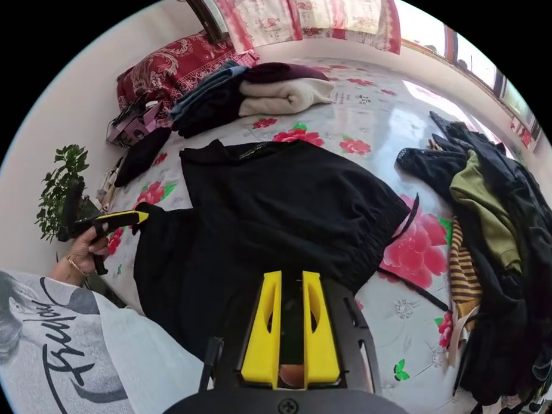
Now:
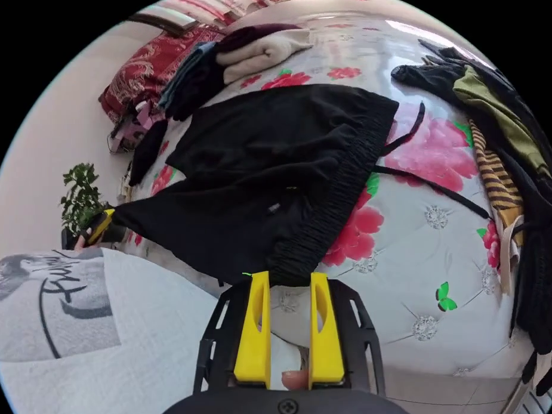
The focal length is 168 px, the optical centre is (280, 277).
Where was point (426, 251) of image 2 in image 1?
[391, 336]
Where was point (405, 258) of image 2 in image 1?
[374, 340]
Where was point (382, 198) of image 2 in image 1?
[365, 290]
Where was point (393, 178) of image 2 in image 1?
[377, 274]
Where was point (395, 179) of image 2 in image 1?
[378, 275]
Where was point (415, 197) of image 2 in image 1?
[391, 292]
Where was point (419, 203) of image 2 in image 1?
[393, 297]
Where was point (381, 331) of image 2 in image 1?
hidden
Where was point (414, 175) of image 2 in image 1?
[393, 273]
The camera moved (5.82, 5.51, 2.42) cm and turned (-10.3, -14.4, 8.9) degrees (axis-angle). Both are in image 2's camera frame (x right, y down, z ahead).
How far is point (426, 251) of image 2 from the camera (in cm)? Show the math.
Same point in image 1: (391, 336)
Lens distortion: too large to triangulate
Depth by eye ≈ 15.5 cm
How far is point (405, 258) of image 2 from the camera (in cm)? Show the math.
Same point in image 1: (374, 340)
Lens distortion: too large to triangulate
Depth by eye ≈ 16.9 cm
